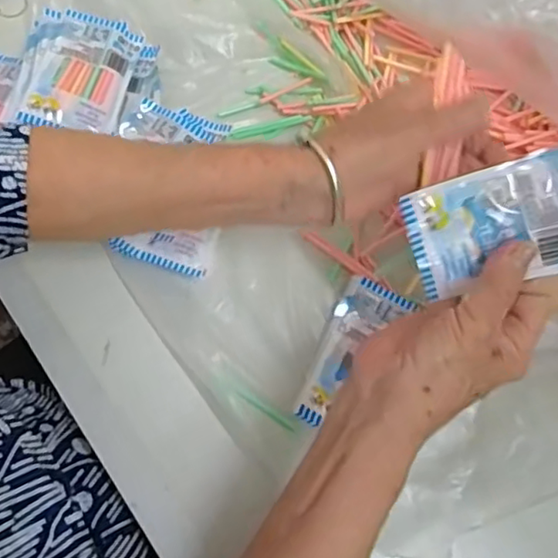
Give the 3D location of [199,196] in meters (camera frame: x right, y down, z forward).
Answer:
(-0.045, -0.048, 0.336)

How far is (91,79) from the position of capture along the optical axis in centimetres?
42.2

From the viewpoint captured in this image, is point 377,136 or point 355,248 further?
point 355,248

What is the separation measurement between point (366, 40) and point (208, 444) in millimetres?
351

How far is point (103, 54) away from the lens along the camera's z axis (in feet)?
1.412

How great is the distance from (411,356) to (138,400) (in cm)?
19.1

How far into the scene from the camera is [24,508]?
30.8cm

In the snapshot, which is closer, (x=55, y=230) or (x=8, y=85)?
(x=55, y=230)

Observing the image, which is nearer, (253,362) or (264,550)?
(264,550)

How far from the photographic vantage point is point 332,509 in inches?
12.31

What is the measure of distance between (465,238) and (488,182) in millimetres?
34

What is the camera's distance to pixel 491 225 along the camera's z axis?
345 millimetres

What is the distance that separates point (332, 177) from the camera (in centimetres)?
32.8

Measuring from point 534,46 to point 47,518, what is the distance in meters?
0.444

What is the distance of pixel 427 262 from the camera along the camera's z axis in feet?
1.150

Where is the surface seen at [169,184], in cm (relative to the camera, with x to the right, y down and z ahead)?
(-6.2, -5.4, 33.1)

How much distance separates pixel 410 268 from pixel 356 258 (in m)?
0.039

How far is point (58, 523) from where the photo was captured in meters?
0.329

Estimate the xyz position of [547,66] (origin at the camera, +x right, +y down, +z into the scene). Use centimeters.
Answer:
(20.2, -16.1, 45.3)

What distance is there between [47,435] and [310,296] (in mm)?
208

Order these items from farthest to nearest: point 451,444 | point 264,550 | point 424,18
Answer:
point 424,18
point 451,444
point 264,550

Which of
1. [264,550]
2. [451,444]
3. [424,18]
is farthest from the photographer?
[424,18]

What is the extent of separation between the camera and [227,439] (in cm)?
40.5
